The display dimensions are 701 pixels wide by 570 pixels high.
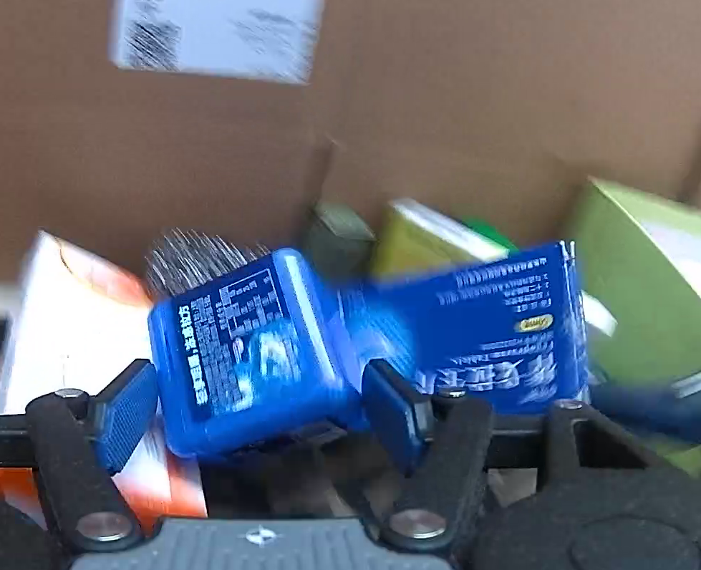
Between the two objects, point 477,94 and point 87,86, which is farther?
point 477,94

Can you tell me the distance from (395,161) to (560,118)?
0.118m

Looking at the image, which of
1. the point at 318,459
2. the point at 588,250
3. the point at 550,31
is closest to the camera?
the point at 318,459

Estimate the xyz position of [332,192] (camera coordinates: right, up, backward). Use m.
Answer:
(-0.009, 0.048, -0.276)

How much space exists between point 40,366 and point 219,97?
14.4cm

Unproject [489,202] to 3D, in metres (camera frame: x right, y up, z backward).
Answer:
(0.088, 0.050, -0.323)

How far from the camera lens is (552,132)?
308 mm

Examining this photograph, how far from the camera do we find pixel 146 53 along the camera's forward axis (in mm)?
199

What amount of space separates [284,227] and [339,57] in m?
0.093

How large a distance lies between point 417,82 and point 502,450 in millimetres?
209

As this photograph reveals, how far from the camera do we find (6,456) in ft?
0.277

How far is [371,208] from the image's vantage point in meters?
0.292

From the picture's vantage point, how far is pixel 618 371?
271 mm

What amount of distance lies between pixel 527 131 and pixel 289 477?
0.237 meters

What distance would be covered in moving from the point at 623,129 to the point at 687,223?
9.8 centimetres

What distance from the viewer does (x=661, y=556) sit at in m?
0.051

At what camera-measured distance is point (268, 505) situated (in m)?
0.170

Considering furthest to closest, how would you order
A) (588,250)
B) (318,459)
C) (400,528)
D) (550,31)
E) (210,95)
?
1. (588,250)
2. (550,31)
3. (210,95)
4. (318,459)
5. (400,528)

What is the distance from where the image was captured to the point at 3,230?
0.721 feet

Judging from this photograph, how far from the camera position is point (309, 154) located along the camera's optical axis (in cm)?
25.8

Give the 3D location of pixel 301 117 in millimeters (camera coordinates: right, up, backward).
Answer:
(-22, 79, -244)

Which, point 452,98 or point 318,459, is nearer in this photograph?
point 318,459
